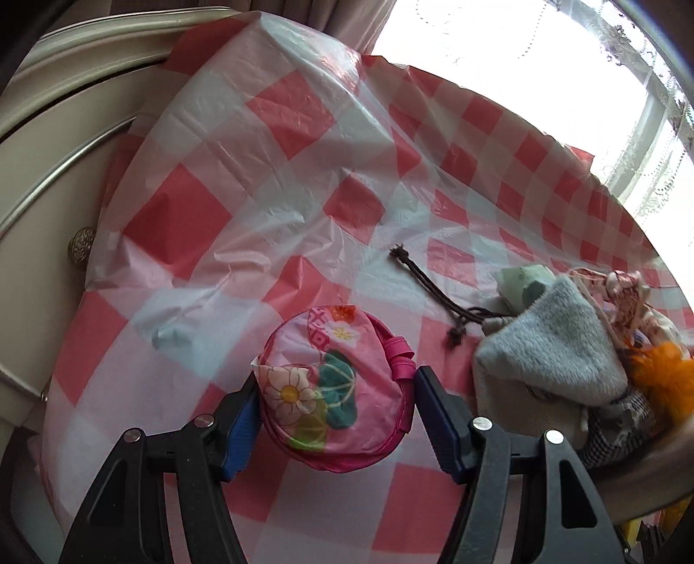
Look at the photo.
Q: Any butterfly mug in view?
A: No
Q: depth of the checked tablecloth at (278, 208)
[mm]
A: 182 millimeters
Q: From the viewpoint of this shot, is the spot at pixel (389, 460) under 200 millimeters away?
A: Yes
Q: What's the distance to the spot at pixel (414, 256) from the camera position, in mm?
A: 238 millimeters
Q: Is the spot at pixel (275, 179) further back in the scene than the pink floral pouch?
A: Yes
